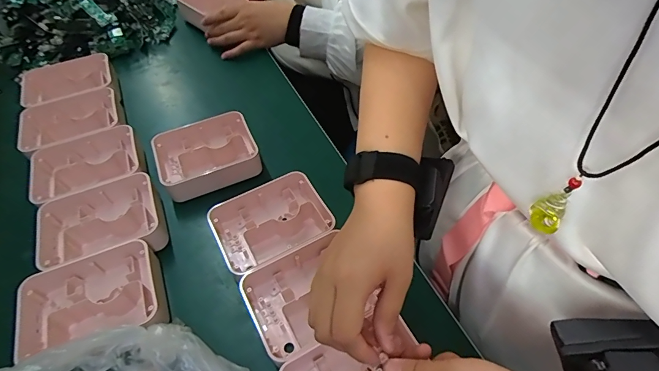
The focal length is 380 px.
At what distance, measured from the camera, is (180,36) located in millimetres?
751

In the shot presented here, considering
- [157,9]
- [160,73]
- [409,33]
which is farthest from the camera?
[157,9]

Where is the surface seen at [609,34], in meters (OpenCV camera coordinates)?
(0.113, -0.061, 0.154)

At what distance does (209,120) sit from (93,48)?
1.003 ft

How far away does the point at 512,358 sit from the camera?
33.4 centimetres

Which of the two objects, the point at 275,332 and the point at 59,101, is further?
the point at 59,101

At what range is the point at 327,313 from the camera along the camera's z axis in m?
0.264

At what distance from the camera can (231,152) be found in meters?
0.525

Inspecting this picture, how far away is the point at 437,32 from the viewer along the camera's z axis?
0.242 meters

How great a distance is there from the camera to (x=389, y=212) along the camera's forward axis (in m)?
0.282

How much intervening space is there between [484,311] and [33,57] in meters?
0.795

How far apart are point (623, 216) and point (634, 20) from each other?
9.3 centimetres

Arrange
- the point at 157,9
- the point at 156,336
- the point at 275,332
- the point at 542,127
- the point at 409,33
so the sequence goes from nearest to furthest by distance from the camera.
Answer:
the point at 542,127, the point at 409,33, the point at 156,336, the point at 275,332, the point at 157,9

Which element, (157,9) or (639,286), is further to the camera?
(157,9)

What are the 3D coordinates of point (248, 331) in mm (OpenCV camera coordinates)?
(-85, 153, 402)

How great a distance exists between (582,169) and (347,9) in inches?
8.59

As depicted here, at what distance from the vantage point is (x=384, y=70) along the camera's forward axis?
324mm

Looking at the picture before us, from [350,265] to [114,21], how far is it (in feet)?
2.258

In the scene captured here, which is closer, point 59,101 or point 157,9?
point 59,101

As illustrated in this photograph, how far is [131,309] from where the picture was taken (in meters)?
0.407

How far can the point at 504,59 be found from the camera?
19.6 centimetres

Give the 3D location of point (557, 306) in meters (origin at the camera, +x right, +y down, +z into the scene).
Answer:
(0.166, 0.088, 0.279)

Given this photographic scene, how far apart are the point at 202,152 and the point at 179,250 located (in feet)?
0.435
